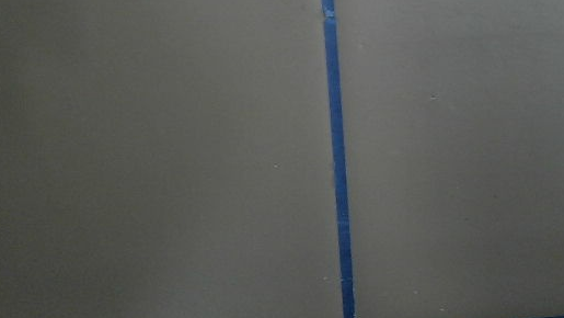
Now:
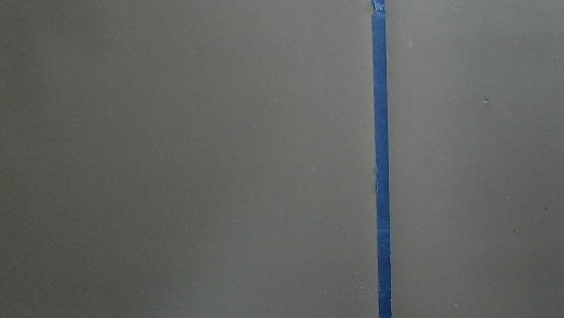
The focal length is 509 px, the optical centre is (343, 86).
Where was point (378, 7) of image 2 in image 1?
[329, 13]
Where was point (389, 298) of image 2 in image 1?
[351, 288]
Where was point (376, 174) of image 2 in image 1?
[334, 170]
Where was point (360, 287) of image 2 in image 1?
[324, 278]
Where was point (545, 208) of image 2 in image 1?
[494, 197]
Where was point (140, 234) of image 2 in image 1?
[114, 233]
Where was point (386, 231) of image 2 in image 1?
[345, 224]
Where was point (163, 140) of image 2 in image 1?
[134, 144]
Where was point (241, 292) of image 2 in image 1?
[211, 286]
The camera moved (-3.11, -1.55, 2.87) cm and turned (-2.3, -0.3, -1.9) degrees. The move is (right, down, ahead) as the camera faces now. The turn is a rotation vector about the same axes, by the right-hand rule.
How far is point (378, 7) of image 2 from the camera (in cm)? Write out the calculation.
Same point in image 1: (329, 13)
Lens distortion: small
Corrected for the turn = (329, 13) rotated by (2.3, 0.3, 1.9) degrees = (334, -8)
Disparity in x = 334 - 378 = -44 px
Pixels from centre = 334 - 343 = -9 px
Depth = (focal length * move right - pixels from centre * move ahead) / disparity = (509 * (-3.11) - (-9) * 2.87) / (-44) = (-1582.99 - (-25.83)) / (-44) = -1557.16 / (-44) = 35.4 cm
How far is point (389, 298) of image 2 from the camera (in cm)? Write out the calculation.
Same point in image 1: (351, 288)
Lens distortion: small
Corrected for the turn = (351, 288) rotated by (2.3, 0.3, 1.9) degrees = (347, 265)
Disparity in x = 347 - 389 = -42 px
Pixels from centre = 347 - 343 = 4 px
Depth = (focal length * move right - pixels from centre * move ahead) / disparity = (509 * (-3.11) - 4 * 2.87) / (-42) = (-1582.99 - 11.48) / (-42) = -1594.47 / (-42) = 38.0 cm
